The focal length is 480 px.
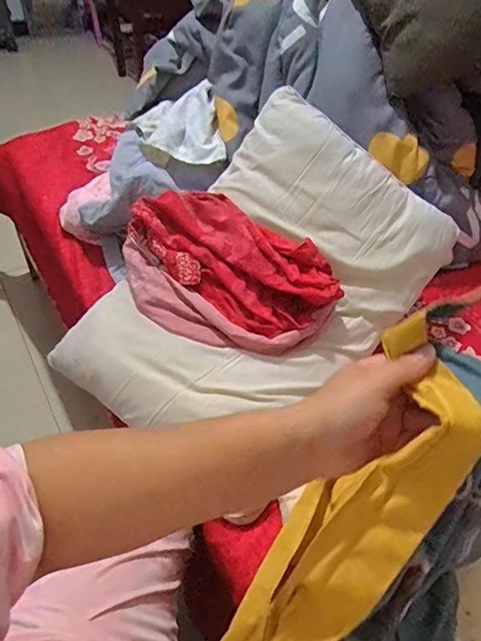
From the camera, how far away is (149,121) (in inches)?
40.36

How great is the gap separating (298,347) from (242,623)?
0.39 meters

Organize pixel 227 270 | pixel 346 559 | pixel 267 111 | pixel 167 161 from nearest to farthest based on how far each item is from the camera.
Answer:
pixel 346 559, pixel 227 270, pixel 267 111, pixel 167 161

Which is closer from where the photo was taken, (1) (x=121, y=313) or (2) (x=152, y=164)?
(1) (x=121, y=313)

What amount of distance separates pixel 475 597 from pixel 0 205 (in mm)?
1526

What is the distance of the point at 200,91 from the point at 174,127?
0.10m

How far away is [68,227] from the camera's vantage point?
102.1 centimetres

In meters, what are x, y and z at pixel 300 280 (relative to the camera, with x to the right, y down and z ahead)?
(0.092, -0.060, 0.733)

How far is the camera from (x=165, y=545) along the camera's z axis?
0.62 meters

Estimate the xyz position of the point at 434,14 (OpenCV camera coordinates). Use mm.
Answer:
(319, -505, 797)

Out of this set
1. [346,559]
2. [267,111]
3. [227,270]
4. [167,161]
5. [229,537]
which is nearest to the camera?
[346,559]

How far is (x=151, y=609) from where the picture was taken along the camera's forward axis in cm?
56.5

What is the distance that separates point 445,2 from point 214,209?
505 millimetres

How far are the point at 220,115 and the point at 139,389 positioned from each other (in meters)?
0.55

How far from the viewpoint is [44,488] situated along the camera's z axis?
14.04 inches

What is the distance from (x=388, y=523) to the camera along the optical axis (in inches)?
13.27

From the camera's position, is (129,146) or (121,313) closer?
(121,313)

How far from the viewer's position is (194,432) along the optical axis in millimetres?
359

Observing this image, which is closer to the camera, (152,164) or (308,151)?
(308,151)

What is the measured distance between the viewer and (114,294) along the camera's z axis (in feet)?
2.60

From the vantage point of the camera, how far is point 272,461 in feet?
1.13

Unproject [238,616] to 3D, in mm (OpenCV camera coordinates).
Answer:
(-2, 280, 458)

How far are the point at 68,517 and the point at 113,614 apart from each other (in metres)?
0.24
